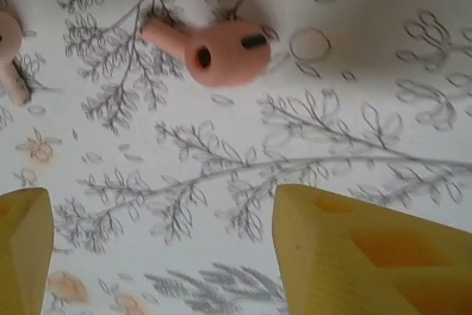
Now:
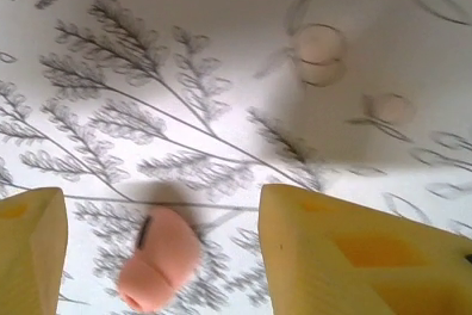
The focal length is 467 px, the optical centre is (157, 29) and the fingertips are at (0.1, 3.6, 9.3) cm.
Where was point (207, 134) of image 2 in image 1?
out of view
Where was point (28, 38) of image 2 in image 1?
out of view
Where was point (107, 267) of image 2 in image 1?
[75, 43]
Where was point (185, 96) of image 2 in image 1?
out of view
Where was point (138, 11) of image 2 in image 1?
out of view
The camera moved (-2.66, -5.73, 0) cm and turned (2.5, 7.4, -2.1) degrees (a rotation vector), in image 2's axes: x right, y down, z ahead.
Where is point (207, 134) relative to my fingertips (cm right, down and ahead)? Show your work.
Match in image 1: out of view, so can't triangulate
Depth ≈ 10.4 cm
Right of the camera = (x − centre x) × depth / focal length = (207 − 157) × 10.4 / 467 = 1.1 cm
Down from the camera = (y − centre y) × depth / focal length = (134 − 29) × 10.4 / 467 = 2.3 cm
From the fingertips = (right, down, depth) − fingertips = (1.1, 2.3, 10.4) − (0.1, 3.6, 9.3) = (1.0, -1.3, 1.1) cm
Between the fingers? maybe
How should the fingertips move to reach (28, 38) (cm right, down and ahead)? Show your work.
Match in image 1: out of view, so can't triangulate
Depth ≈ 10.5 cm
Right of the camera = (x − centre x) × depth / focal length = (28 − 157) × 10.5 / 467 = -2.9 cm
Down from the camera = (y − centre y) × depth / focal length = (38 − 29) × 10.5 / 467 = 0.2 cm
From the fingertips = (right, down, depth) − fingertips = (-2.9, 0.2, 10.5) − (0.1, 3.6, 9.3) = (-3.0, -3.4, 1.2) cm
Between the fingers? no
